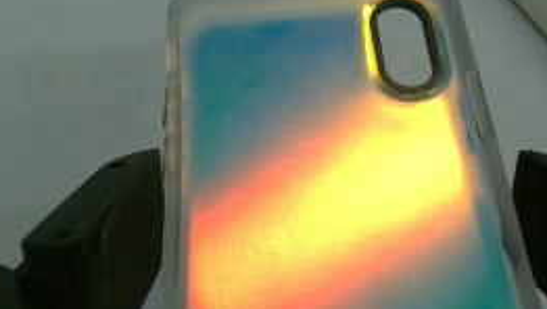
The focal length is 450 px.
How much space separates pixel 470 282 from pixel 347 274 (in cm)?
2.2

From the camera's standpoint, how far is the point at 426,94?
0.10 metres

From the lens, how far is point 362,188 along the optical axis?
8.7cm

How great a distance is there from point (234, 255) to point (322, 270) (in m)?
0.02

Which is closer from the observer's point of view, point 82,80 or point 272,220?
point 272,220

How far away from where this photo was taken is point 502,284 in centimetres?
7.8

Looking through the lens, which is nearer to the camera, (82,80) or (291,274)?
(291,274)

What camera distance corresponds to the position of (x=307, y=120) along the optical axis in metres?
0.09

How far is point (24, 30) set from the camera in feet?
0.63

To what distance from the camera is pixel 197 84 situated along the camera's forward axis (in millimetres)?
96

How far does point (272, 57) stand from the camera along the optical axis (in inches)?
3.81

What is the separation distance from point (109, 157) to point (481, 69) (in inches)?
9.22

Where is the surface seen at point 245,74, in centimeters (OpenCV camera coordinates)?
(-0.6, -1.7, 9.6)

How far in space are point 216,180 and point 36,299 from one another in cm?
3.6

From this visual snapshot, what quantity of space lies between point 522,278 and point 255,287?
0.05 metres

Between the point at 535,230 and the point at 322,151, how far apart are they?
0.05 m

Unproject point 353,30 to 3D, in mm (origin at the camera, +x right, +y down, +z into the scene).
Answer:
(18, -27, 100)

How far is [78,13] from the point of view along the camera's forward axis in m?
0.20

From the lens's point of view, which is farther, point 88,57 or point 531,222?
point 88,57

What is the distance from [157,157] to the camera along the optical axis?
0.300 ft

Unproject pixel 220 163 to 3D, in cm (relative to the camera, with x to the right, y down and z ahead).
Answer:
(-1.0, 0.2, 8.9)
